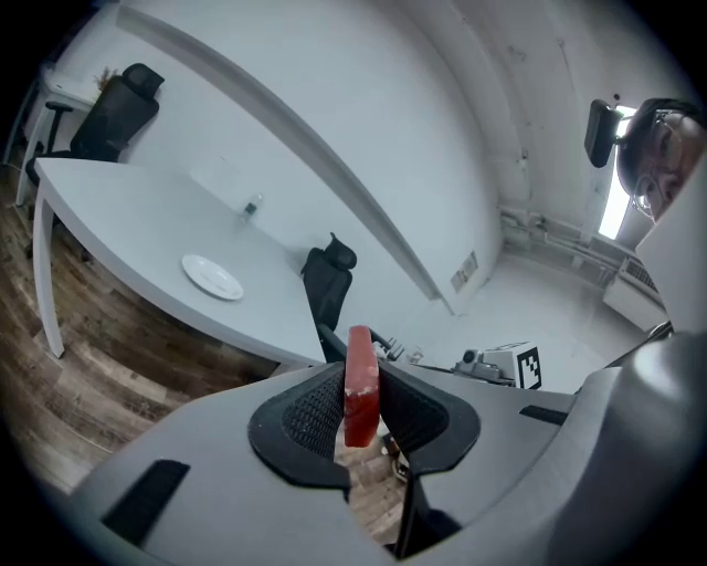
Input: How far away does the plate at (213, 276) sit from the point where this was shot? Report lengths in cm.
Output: 34.2 centimetres
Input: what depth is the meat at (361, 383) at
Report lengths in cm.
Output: 8.3 centimetres
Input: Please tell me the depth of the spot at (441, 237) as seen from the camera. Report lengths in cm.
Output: 159.8 centimetres
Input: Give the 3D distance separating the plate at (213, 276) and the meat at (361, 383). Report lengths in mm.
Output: 450 millimetres
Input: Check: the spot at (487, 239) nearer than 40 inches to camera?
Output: no
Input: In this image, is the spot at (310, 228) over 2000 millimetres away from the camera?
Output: no
